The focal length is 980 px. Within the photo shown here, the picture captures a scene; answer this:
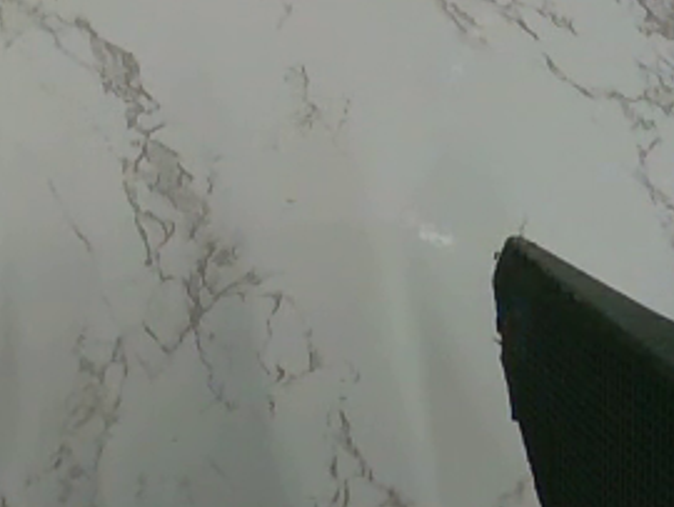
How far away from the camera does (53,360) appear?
213mm

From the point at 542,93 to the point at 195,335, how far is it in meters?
0.116

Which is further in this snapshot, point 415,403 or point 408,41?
point 408,41

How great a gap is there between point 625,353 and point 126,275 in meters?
0.139

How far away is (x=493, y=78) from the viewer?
0.876 ft

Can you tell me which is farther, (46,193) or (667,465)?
(46,193)

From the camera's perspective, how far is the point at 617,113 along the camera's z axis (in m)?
0.270

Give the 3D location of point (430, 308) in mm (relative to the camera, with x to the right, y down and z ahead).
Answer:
(21, 12, 237)

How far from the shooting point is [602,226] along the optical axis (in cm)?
25.6

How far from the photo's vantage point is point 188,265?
0.228 m

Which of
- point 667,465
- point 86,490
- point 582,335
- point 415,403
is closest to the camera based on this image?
point 667,465

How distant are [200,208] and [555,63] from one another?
4.26 inches

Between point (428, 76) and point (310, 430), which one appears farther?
point (428, 76)

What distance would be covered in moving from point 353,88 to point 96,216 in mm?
76

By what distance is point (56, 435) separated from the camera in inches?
8.17

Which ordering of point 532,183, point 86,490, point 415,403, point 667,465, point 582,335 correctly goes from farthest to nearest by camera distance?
point 532,183, point 415,403, point 86,490, point 582,335, point 667,465

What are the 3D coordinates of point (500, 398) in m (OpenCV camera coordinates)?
(0.036, 0.032, 0.232)

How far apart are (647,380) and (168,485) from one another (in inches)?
5.02

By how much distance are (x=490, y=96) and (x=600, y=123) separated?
0.099 feet

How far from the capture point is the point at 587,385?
0.123m

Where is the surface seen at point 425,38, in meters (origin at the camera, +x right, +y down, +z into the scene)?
(0.024, -0.059, 0.268)

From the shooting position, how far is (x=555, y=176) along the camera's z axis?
10.19 inches

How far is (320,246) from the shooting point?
23.8 centimetres
